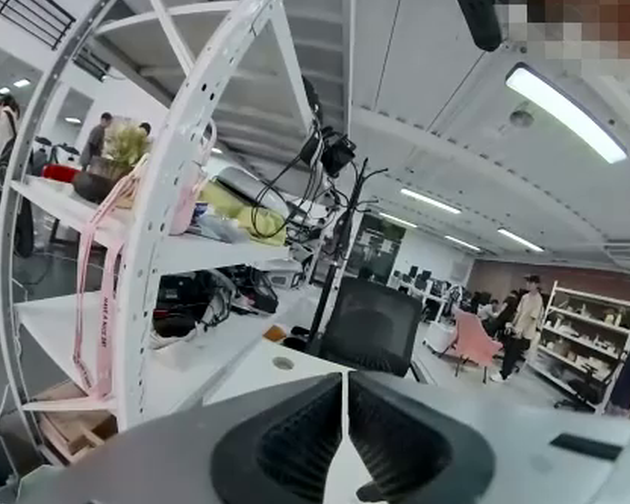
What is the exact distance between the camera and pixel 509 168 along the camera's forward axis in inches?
94.66

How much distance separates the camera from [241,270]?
4.520ft

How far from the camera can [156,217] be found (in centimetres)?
25.7

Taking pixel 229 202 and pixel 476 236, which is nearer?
pixel 229 202

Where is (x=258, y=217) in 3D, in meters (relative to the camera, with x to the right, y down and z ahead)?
(-0.176, -0.108, 0.700)

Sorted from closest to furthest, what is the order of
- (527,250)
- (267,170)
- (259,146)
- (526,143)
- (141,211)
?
(141,211), (259,146), (267,170), (526,143), (527,250)

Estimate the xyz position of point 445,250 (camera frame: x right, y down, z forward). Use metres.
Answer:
(2.787, -0.049, 4.411)

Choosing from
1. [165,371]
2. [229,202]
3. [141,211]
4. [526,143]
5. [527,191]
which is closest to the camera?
[141,211]

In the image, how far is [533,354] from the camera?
328.9 centimetres

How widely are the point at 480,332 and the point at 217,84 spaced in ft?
10.952

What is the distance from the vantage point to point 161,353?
0.528 m

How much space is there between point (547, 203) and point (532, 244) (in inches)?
58.20

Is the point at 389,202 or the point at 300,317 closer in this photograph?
the point at 300,317

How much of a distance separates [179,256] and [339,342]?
97.0 centimetres

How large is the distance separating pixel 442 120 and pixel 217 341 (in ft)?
9.913

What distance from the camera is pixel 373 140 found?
3.331m

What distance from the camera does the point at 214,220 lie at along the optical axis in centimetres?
49.9

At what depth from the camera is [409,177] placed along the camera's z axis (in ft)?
13.812

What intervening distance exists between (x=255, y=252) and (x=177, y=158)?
0.380 meters

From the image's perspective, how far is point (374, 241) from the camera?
480.5 cm

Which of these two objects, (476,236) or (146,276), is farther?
(476,236)

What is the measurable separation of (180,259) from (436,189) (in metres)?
4.835

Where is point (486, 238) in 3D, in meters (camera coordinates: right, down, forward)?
(3.605, -0.320, 4.049)
